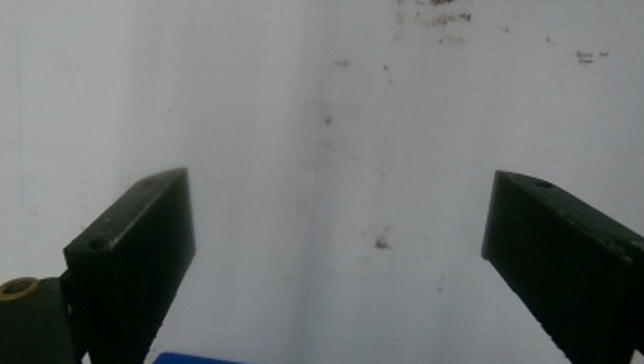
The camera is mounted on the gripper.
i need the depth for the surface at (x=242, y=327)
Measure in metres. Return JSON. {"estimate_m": 0.242}
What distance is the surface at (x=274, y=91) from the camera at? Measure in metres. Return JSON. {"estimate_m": 0.222}
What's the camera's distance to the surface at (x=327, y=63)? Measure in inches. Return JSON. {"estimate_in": 8.6}
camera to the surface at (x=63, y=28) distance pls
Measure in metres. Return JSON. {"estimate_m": 0.222}
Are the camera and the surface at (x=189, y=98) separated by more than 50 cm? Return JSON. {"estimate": false}
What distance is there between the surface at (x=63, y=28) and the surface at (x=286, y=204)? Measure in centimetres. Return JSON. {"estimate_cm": 16.5}
